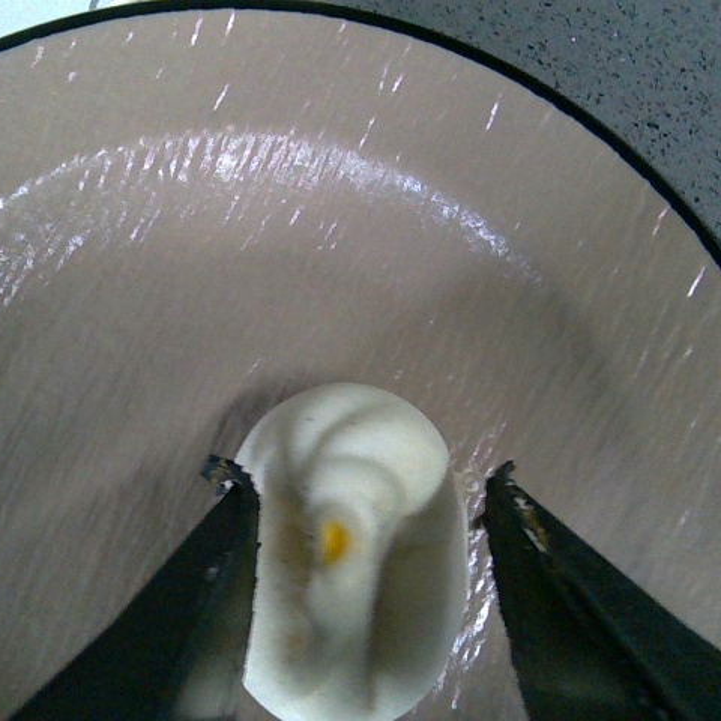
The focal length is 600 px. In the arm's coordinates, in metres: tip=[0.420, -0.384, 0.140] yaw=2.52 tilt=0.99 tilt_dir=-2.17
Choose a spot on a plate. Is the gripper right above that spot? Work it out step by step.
Plate: at (129, 226)
Going straight down, the gripper lands at: (364, 495)
Gap right in the picture ≈ -0.052 m
Gap up in the picture ≈ 0.064 m
Picture right, in the arm's axes = (cos(yaw), sin(yaw)) = (cos(2.52), sin(2.52)) = (-0.813, 0.582)
Picture up, in the arm's axes = (-sin(yaw), cos(yaw)) = (-0.582, -0.813)
Move = gap right × picture right + gap up × picture up = -0.052 × (-0.813, 0.582) + 0.064 × (-0.582, -0.813) = (0.005, -0.082) m
Goal = tip + move = (0.420, -0.384) + (0.005, -0.082) = (0.425, -0.466) m
Length of the move = √(0.005² + (-0.082)²) = 0.082 m
Lined up (within 0.02 m)? 0.082 ≥ 0.02, so no
